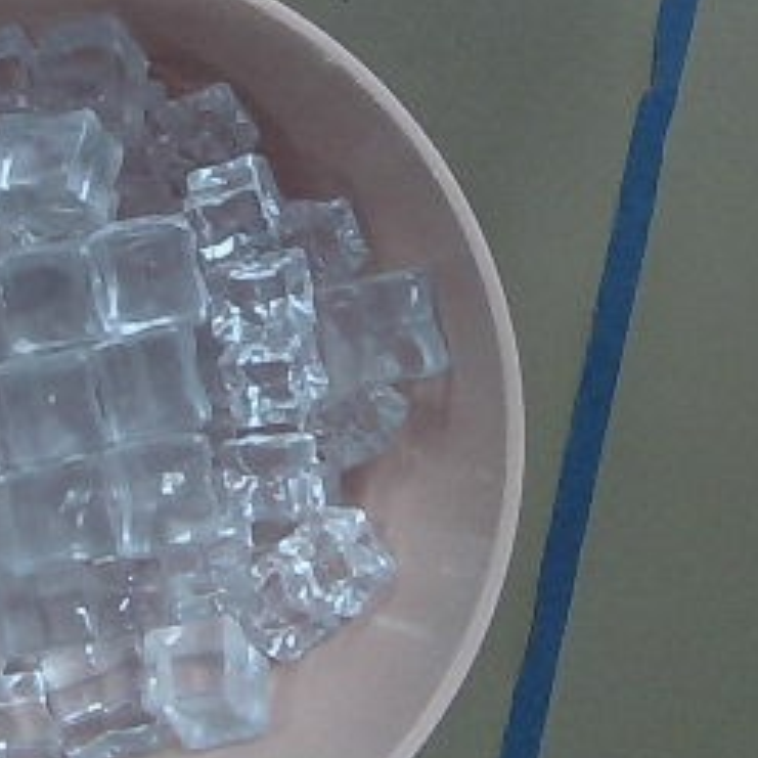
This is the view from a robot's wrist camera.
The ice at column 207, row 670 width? In reality, the ice at column 207, row 670 is 2.8 centimetres wide.
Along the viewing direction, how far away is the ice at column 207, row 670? The camera is separated from the ice at column 207, row 670 by 32.9 centimetres.
